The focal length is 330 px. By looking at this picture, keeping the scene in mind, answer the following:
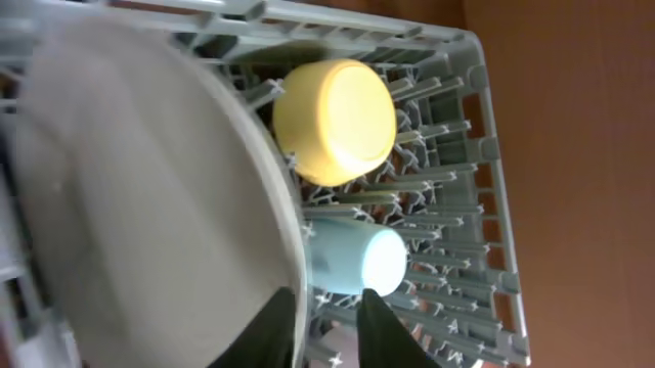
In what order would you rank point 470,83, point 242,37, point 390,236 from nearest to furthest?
1. point 242,37
2. point 390,236
3. point 470,83

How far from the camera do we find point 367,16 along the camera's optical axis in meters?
0.29

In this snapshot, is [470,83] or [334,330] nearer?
[334,330]

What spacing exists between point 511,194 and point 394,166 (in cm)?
29.0

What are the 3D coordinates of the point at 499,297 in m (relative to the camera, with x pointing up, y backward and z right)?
(-0.169, -0.483, 0.257)

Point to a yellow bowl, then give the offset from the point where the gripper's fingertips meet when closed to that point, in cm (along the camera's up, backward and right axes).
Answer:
(334, 121), offset (8.4, -16.7, 0.8)

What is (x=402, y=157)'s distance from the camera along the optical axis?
45.6 cm

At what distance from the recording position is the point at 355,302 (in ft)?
1.20

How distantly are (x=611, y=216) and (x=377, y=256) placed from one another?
459mm

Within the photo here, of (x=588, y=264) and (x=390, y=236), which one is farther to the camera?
(x=588, y=264)

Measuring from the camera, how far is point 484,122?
1.448 feet

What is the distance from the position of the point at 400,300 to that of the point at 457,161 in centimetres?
24.3

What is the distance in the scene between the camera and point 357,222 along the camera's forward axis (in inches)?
11.60

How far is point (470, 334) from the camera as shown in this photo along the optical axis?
0.50 metres

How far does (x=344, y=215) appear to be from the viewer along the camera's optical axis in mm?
291

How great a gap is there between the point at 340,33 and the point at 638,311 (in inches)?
24.03

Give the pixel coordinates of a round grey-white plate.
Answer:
(154, 205)

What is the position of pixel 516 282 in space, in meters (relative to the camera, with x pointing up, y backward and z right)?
(-0.139, -0.458, 0.266)

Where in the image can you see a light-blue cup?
(358, 259)

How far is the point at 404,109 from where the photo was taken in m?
0.46
